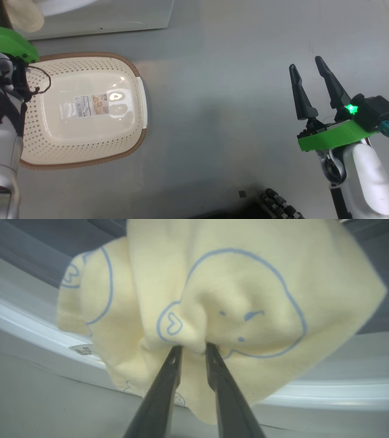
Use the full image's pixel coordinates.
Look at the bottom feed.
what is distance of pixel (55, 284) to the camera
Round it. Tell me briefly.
4 in, roughly.
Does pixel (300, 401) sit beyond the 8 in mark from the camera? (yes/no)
No.
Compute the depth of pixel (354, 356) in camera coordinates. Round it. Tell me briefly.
It's 4 in away.
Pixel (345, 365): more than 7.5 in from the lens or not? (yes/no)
No.
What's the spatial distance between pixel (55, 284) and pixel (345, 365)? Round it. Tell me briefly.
Looks like 8 in.
